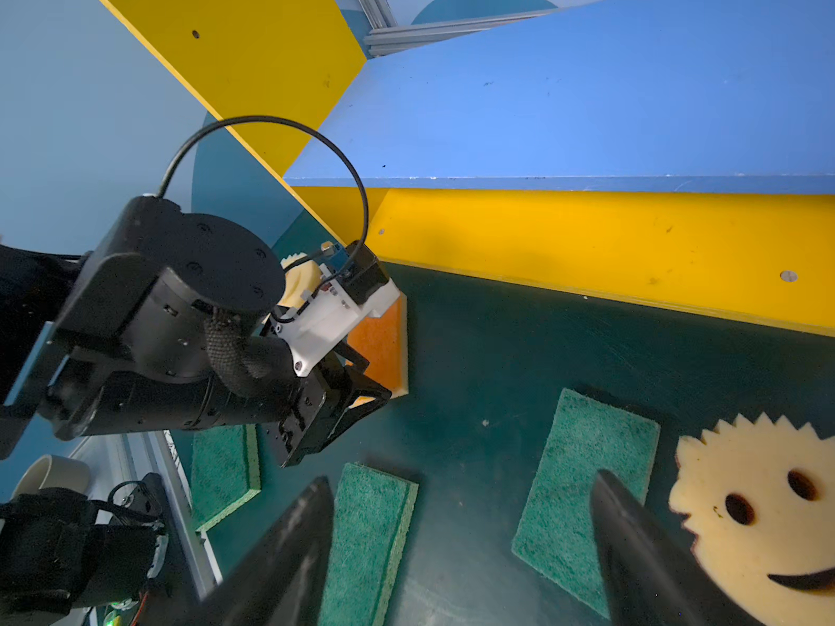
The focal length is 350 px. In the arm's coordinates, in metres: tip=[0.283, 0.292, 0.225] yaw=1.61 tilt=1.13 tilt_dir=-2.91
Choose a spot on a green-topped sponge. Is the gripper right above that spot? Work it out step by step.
Green-topped sponge: at (600, 437)
Where the gripper would land: (562, 532)
Gap right in the image: about 0.037 m
Gap up in the image: about 0.053 m
Image right, in the arm's axes = (cos(yaw), sin(yaw)) = (cos(1.61), sin(1.61)) = (-0.039, 0.999)
Image up, in the arm's axes = (-sin(yaw), cos(yaw)) = (-0.999, -0.039)
Move = gap right * image right + gap up * image up = 0.037 * (-0.039, 0.999) + 0.053 * (-0.999, -0.039) = (-0.054, 0.035) m
Target = tip + move = (0.283, 0.292) + (-0.054, 0.035) = (0.229, 0.327) m
Length of the move = sqrt((-0.054)^2 + 0.035^2) = 0.064 m
Lined up (within 0.02 m)? 0.064 >= 0.02, so no
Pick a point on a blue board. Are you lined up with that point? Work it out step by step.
Blue board: at (614, 95)
Where the gripper would land: (562, 532)
Gap right in the image: about 0.098 m
Gap up in the image: about 0.230 m
Image right, in the arm's axes = (cos(yaw), sin(yaw)) = (cos(1.61), sin(1.61)) = (-0.039, 0.999)
Image up, in the arm's axes = (-sin(yaw), cos(yaw)) = (-0.999, -0.039)
Move = gap right * image right + gap up * image up = 0.098 * (-0.039, 0.999) + 0.230 * (-0.999, -0.039) = (-0.234, 0.089) m
Target = tip + move = (0.283, 0.292) + (-0.234, 0.089) = (0.049, 0.381) m
Length of the move = sqrt((-0.234)^2 + 0.089^2) = 0.250 m
Lined up (within 0.02 m)? 0.250 >= 0.02, so no
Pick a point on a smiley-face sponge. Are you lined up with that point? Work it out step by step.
Smiley-face sponge: at (814, 546)
Where the gripper would land: (562, 532)
Gap right in the image: about 0.126 m
Gap up in the image: about -0.011 m
Image right, in the arm's axes = (cos(yaw), sin(yaw)) = (cos(1.61), sin(1.61)) = (-0.039, 0.999)
Image up, in the arm's axes = (-sin(yaw), cos(yaw)) = (-0.999, -0.039)
Move = gap right * image right + gap up * image up = 0.126 * (-0.039, 0.999) + (-0.011) * (-0.999, -0.039) = (0.006, 0.126) m
Target = tip + move = (0.283, 0.292) + (0.006, 0.126) = (0.289, 0.418) m
Length of the move = sqrt(0.006^2 + 0.126^2) = 0.126 m
Lined up (within 0.02 m)? 0.126 >= 0.02, so no
